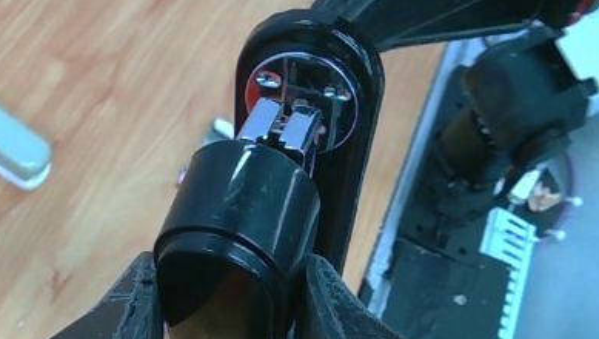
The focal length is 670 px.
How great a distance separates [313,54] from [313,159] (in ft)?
0.08

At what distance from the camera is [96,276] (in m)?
0.46

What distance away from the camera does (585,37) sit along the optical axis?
484 millimetres

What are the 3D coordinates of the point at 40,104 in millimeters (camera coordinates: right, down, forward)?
(-203, -51, 507)

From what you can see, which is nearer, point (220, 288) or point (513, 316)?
point (220, 288)

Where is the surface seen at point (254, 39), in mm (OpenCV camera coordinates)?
(-11, -31, 162)

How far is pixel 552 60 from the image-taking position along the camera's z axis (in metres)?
0.49

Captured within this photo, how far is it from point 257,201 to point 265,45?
5.3 cm

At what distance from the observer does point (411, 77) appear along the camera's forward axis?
2.112 feet

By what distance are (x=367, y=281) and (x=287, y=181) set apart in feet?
1.37

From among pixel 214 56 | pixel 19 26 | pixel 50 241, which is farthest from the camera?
pixel 214 56

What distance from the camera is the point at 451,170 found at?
58.9cm

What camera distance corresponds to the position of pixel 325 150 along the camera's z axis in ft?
0.54

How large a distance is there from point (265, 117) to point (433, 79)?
0.53 m

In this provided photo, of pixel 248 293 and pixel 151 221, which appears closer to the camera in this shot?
pixel 248 293

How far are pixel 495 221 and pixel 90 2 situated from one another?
0.40 m

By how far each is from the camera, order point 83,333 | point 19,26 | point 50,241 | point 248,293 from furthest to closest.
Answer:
point 19,26 → point 50,241 → point 248,293 → point 83,333

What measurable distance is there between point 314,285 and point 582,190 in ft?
1.92

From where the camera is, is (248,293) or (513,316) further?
(513,316)

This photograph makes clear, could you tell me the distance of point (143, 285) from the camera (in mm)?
117

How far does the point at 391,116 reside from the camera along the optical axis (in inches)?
24.21

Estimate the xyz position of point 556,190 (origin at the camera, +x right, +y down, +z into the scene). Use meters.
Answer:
(0.230, 0.019, 0.623)

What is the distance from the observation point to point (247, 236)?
0.12 metres
